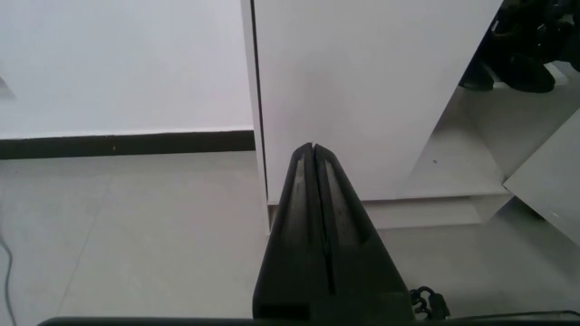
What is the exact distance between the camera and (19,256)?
2.189 feet

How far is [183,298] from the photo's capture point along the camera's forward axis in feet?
2.049

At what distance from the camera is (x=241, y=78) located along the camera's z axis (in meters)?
0.685

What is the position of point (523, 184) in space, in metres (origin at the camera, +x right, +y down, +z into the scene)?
(0.479, 0.037, 0.589)

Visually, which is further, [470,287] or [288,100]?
[470,287]

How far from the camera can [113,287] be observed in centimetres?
63.4

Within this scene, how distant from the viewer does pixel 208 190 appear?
0.781 m

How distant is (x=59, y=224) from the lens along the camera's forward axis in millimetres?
715

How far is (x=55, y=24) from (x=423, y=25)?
67.5 cm

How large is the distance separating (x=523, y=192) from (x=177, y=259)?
0.756 meters

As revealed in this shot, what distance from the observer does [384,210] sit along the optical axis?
74.4 centimetres

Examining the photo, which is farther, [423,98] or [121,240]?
[121,240]

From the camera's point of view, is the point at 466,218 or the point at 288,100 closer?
the point at 288,100

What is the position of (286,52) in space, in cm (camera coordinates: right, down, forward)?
(-0.1, -13.5, 34.7)

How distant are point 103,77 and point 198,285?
515 mm

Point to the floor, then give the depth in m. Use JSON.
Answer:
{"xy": [136, 236], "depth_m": 0.702}

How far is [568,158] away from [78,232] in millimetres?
1028

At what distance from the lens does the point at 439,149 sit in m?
0.691
